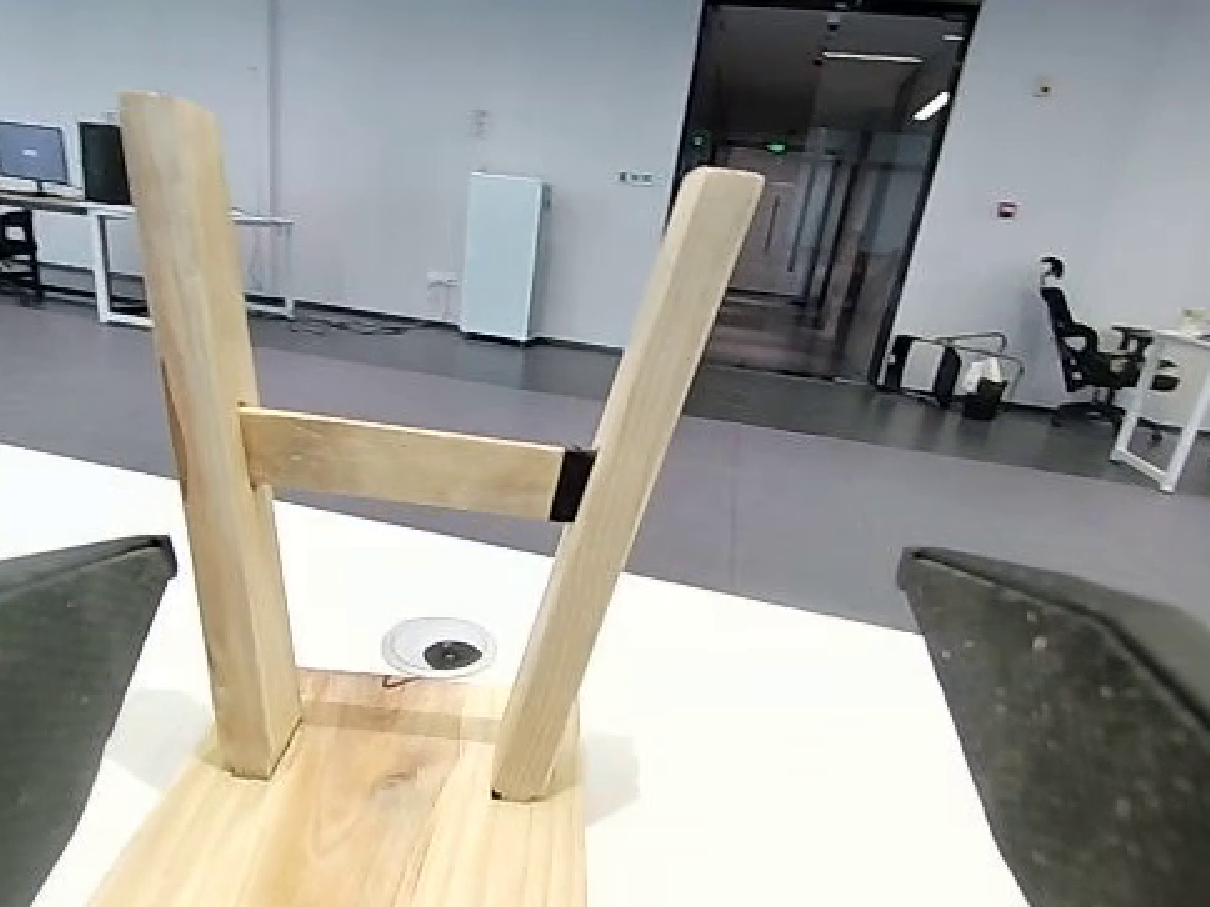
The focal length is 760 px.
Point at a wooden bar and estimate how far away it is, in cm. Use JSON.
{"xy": [716, 203], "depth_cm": 22.5}
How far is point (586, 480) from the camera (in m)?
0.253
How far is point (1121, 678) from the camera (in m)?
0.061
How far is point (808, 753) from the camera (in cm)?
33.1
